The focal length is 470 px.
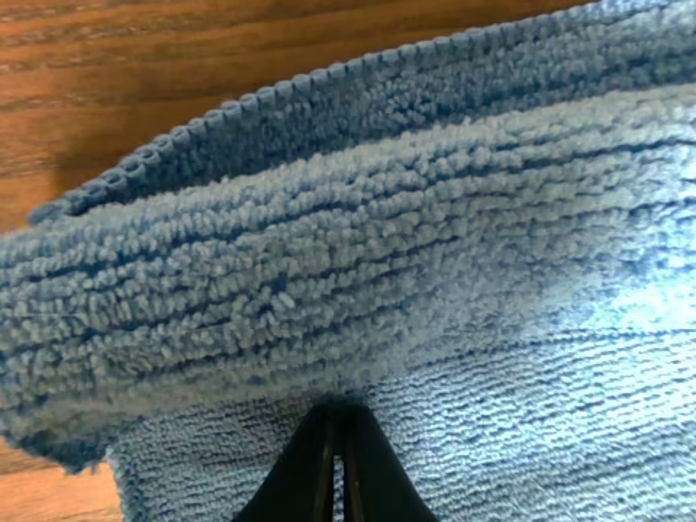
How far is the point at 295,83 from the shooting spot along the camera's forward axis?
0.264ft

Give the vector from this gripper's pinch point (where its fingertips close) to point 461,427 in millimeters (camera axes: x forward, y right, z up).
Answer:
(2, 27, 0)

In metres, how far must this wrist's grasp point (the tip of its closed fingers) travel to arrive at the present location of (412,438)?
0.017

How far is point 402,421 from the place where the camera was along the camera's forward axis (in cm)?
9.6

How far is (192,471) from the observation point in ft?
0.307

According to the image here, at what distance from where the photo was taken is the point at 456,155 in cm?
6.6

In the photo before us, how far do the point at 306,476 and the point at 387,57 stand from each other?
0.068 m

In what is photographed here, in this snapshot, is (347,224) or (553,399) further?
(553,399)

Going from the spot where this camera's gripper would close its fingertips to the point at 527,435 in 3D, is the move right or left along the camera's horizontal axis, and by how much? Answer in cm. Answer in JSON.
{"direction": "right", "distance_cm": 4.1}

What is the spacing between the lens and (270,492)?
6.0 centimetres

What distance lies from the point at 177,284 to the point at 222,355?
11 millimetres

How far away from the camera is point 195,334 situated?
0.205 ft

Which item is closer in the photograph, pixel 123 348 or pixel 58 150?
pixel 123 348

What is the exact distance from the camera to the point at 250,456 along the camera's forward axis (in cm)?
9.3

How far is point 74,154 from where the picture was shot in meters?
0.085

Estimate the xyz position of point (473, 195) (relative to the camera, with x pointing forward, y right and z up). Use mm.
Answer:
(66, 17, 9)

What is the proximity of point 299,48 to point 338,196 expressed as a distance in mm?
37

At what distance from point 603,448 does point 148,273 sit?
0.318ft

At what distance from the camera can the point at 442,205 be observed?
6.6cm

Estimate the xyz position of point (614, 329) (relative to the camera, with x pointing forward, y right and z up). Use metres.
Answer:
(0.092, 0.051, -0.013)

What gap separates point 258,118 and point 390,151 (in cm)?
2.8

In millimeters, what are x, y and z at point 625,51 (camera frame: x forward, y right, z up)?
(83, 49, 37)

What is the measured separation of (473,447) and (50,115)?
10.4 centimetres

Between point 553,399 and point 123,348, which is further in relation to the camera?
point 553,399
